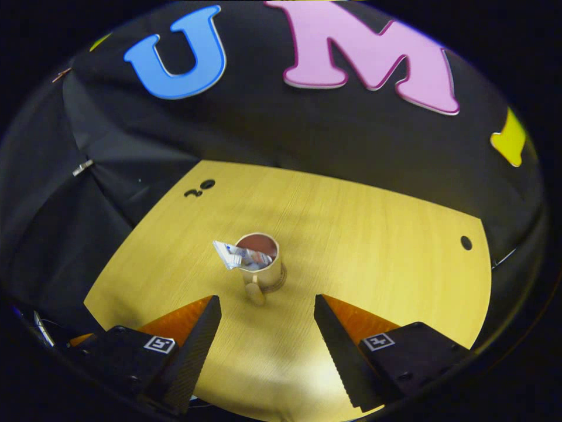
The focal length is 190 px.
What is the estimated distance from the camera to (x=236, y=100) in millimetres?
348

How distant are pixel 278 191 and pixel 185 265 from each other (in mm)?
330

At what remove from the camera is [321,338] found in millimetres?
257

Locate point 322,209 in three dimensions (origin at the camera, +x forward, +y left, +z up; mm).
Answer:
(468, -105, 4)

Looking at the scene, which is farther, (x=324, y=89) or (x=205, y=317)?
(x=324, y=89)

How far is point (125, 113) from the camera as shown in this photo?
1.280 ft

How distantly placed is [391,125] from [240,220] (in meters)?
0.434

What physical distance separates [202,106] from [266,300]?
0.526 m

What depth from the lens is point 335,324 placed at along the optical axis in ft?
0.310

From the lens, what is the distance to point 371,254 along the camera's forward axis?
1.207ft

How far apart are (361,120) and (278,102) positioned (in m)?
0.175

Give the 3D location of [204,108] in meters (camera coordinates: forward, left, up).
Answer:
(0.386, 0.187, 0.300)

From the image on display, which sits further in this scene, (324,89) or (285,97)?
(285,97)

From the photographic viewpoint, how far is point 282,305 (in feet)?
1.020

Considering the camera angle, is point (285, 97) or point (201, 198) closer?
point (285, 97)

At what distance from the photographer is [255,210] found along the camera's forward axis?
1.584 feet

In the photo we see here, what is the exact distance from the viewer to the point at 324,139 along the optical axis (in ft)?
1.337
